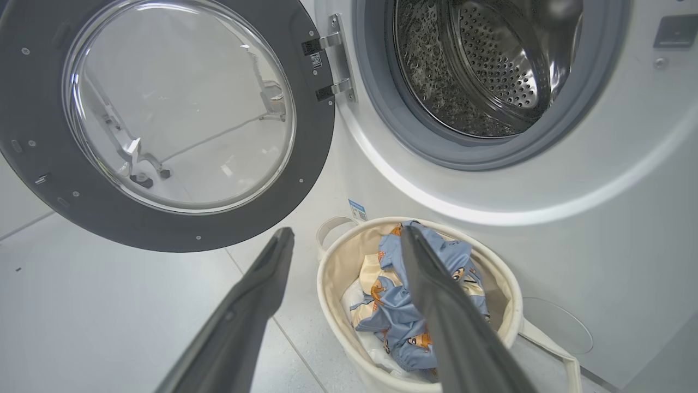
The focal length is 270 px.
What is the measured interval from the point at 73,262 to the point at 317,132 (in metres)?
1.420

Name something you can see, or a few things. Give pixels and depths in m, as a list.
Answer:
- washing machine (600, 230): 0.280 m
- clothes (393, 322): 0.391 m
- cream basket (332, 273): 0.489 m

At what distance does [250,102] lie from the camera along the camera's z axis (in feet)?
1.398

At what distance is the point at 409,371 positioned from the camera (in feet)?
1.236

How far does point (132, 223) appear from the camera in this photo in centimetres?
40.8

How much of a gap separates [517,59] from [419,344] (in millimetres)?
624

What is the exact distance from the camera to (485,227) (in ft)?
1.338

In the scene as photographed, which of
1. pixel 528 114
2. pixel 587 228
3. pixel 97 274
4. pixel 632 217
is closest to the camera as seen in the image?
pixel 632 217

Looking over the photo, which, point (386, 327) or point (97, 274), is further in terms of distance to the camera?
point (97, 274)

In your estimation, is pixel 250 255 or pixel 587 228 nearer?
pixel 587 228

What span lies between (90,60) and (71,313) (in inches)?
41.00

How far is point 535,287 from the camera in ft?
1.280

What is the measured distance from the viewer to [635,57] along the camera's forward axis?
207 mm

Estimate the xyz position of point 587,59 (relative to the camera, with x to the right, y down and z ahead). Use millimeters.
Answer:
(219, -123, 232)

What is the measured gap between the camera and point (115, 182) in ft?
1.240

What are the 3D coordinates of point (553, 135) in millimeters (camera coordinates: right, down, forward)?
(228, -66, 287)

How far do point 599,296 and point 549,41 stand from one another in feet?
1.612

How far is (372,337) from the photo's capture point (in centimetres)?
43.8
